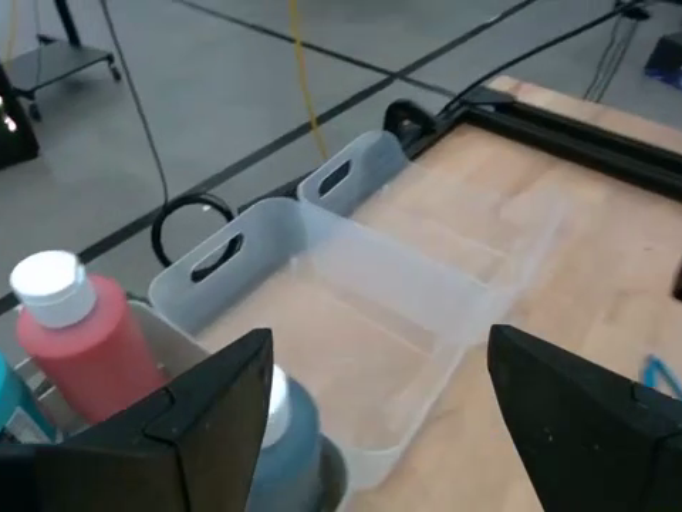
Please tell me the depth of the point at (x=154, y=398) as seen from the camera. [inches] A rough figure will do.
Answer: I'd estimate 3 in.
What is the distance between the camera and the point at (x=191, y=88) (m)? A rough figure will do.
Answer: Maybe 2.60 m.
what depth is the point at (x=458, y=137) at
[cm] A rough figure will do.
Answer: Close to 61 cm.
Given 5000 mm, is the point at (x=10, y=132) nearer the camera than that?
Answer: Yep
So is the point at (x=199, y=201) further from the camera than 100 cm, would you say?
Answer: Yep
